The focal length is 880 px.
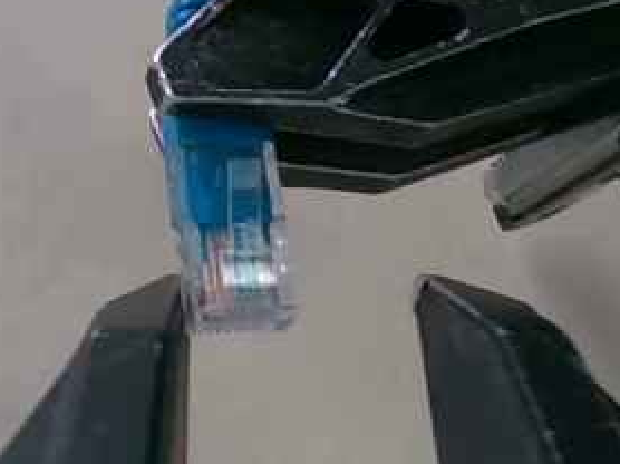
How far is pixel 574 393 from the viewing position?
8.0cm

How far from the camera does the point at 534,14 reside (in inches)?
3.68

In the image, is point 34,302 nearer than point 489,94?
No

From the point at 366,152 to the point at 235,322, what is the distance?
1.04 inches

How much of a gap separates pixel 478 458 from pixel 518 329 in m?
0.014

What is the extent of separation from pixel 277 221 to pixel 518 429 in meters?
0.029

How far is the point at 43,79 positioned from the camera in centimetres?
16.9

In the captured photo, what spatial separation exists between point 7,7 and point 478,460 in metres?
0.139

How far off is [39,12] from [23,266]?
7.0 cm

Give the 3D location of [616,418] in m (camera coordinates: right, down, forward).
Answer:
(0.026, 0.016, 0.077)

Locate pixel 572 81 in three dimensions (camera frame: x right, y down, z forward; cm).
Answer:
(2.8, -1.6, 9.9)

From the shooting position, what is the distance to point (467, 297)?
105mm

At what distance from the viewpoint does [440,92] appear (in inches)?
3.59

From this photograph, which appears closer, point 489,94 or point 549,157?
point 489,94

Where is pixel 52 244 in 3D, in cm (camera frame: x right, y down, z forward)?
(-4.2, 0.2, 14.2)

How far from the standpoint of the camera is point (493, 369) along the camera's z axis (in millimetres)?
87

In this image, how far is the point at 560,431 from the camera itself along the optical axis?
0.074m

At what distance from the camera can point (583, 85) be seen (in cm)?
10.1

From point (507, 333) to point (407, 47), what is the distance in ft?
0.103

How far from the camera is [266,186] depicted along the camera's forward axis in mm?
88
